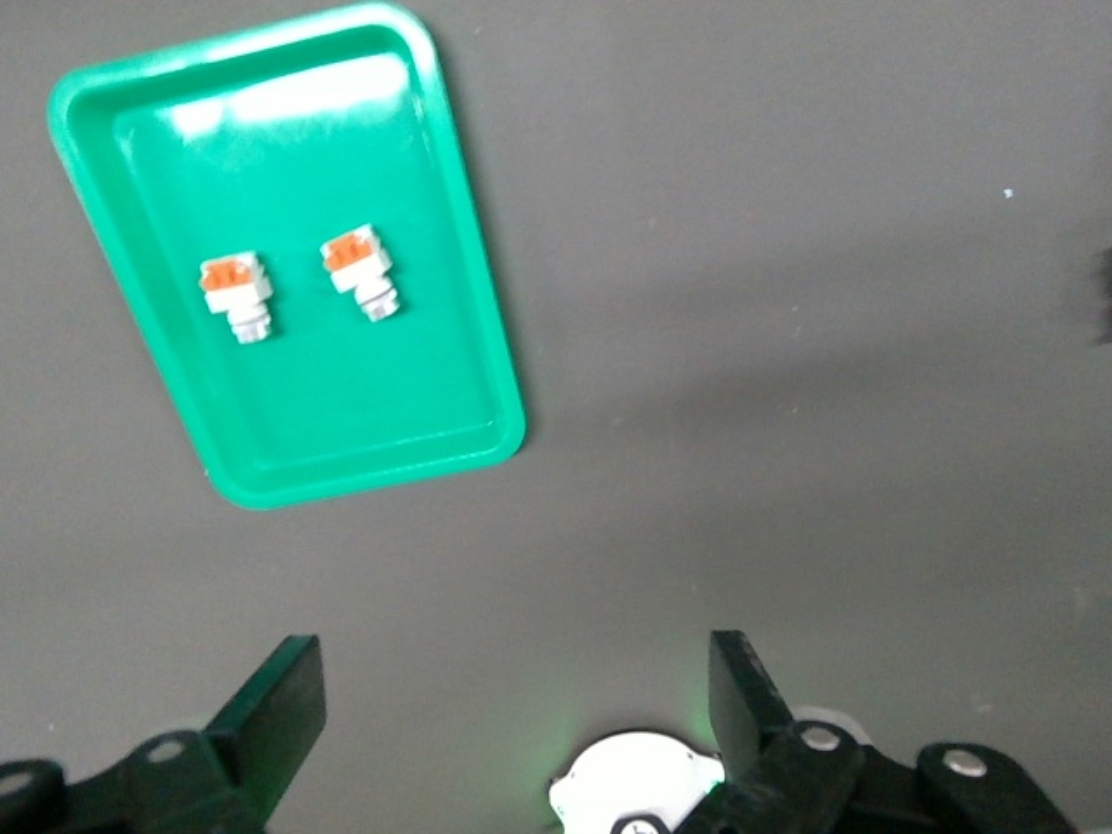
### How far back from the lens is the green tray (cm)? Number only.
47.3

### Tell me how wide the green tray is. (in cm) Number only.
26.3

